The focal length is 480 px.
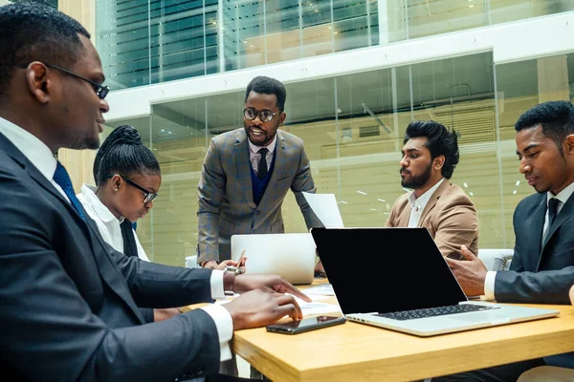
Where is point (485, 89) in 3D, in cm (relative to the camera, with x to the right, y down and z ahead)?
(245, -126, 591)

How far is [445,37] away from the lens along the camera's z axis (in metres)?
6.06

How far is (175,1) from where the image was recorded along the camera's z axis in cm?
807

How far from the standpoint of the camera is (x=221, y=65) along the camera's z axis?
7.46m

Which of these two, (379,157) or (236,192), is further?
(379,157)

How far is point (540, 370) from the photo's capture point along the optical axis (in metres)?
1.23

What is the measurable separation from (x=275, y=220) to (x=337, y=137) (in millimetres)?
3870

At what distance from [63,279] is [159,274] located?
69cm

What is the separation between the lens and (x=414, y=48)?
622 centimetres

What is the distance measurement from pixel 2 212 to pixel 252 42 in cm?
701

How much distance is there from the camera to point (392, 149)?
20.5 feet

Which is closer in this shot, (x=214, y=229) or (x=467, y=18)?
(x=214, y=229)

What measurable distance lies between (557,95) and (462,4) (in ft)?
5.53

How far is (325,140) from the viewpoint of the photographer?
6613mm

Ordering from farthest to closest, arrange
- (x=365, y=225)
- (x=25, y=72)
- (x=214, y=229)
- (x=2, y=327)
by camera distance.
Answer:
1. (x=365, y=225)
2. (x=214, y=229)
3. (x=25, y=72)
4. (x=2, y=327)

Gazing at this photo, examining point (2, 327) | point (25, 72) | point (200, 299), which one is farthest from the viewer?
point (200, 299)

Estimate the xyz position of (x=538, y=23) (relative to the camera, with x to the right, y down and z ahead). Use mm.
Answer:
(2913, -1948, 5562)

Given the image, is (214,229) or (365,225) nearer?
(214,229)

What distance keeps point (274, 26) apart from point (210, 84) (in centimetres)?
131

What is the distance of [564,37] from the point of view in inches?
213

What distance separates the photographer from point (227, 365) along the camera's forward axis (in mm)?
2086

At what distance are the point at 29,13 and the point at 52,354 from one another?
0.71 meters

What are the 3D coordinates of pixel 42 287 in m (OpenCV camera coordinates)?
(-0.37, 0.15, 0.72)
